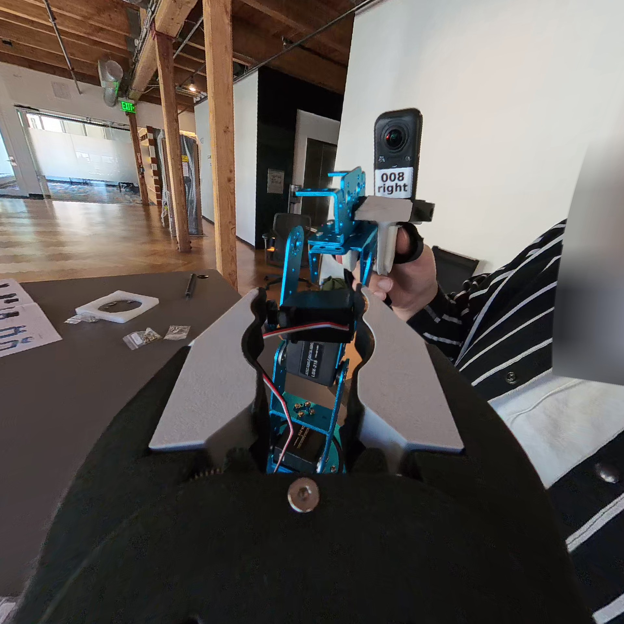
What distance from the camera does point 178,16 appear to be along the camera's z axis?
2.980 metres

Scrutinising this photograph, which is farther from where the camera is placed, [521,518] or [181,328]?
[181,328]

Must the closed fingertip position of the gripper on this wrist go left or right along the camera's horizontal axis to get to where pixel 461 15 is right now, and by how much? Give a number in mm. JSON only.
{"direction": "right", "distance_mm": 1089}

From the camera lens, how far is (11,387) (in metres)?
0.390

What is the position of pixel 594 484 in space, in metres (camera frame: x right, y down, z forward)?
(0.227, 0.139, 0.211)

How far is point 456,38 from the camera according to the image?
77.09 inches

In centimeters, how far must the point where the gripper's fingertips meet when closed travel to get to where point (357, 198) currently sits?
6.8

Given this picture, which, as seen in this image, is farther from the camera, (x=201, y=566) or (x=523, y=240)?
(x=523, y=240)

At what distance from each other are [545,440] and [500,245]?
214.4 cm

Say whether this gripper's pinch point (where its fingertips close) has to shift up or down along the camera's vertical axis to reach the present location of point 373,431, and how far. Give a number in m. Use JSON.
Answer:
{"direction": "down", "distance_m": 0.046}

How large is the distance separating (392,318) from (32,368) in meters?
0.596

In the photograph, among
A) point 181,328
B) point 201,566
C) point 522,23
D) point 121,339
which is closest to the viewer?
point 201,566

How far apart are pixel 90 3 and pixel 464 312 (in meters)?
6.604

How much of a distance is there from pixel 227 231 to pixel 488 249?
2378mm

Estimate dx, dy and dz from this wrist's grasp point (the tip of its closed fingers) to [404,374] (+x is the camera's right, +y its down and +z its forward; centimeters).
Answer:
(2.9, 3.4, -7.2)

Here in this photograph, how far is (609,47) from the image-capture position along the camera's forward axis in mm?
1400

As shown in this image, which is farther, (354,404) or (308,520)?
(354,404)

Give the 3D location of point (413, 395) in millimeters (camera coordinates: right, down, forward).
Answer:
(29, 23, 74)

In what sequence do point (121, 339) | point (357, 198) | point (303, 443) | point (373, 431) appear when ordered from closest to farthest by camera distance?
point (373, 431), point (357, 198), point (303, 443), point (121, 339)

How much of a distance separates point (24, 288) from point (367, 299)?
93.7 centimetres

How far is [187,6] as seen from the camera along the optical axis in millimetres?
2743

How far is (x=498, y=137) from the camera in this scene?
73.02 inches

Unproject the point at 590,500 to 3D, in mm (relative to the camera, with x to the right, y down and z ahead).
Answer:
(222, 151, 209)

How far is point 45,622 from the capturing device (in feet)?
0.125

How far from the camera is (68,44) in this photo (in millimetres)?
4856

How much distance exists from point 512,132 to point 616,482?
237.4 centimetres

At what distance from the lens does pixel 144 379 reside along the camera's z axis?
0.437 m
